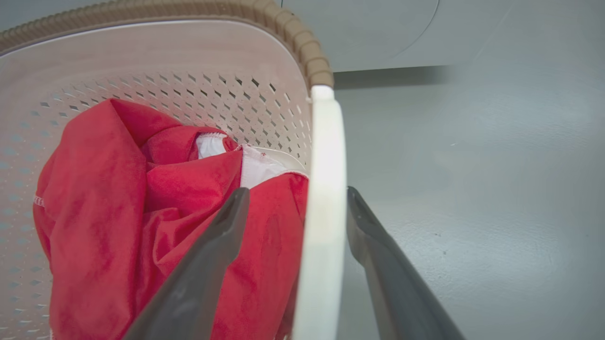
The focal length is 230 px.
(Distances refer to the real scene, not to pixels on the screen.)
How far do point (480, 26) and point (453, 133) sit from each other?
4.18 inches

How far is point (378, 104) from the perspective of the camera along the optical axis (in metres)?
0.29

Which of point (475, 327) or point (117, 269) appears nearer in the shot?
point (117, 269)

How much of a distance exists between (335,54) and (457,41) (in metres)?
0.11

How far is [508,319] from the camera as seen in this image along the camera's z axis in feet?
0.67

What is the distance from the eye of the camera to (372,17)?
196 mm

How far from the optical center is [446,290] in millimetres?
220

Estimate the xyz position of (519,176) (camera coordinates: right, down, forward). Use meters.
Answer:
(0.225, -0.012, 0.238)

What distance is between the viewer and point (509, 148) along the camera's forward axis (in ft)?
0.81

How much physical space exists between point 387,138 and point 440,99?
81mm

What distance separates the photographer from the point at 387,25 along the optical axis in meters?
0.20

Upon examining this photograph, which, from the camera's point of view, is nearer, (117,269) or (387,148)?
(117,269)

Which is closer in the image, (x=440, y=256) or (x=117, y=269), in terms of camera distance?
(x=117, y=269)

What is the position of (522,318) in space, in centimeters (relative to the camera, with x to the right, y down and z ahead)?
(19.7, 11.9, 20.1)

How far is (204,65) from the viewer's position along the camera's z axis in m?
0.17

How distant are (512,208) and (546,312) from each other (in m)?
0.10

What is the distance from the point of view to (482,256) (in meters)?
0.22
